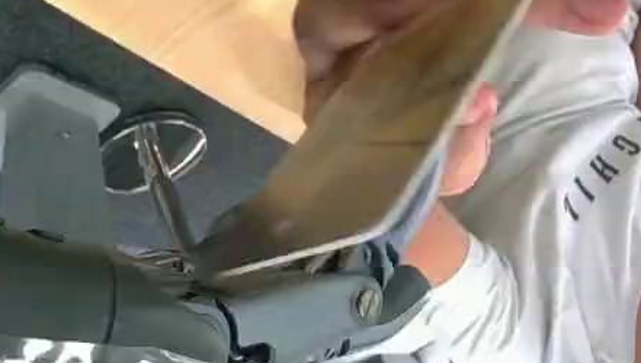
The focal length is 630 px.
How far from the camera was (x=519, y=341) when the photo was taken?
66.2 cm

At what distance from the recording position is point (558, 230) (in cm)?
71.0

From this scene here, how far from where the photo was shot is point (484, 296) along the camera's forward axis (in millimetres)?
636

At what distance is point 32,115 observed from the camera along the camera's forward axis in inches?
53.67

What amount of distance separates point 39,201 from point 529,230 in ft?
3.071

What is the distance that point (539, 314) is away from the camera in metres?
0.671

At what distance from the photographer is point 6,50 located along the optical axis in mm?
1284

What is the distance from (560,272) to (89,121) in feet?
3.801

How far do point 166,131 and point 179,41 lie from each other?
3.996 feet

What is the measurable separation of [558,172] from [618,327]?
178 millimetres

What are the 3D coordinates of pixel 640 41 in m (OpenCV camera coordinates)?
(0.462, -0.204, 0.908)

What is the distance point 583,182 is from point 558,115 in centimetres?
8.9

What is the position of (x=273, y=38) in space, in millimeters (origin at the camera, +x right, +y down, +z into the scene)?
(-35, -106, 457)

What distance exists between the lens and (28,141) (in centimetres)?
130.6

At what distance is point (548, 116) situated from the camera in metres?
0.774

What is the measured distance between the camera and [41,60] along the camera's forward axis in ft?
4.415

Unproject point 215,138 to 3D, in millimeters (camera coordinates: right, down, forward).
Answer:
(-293, -122, 1747)
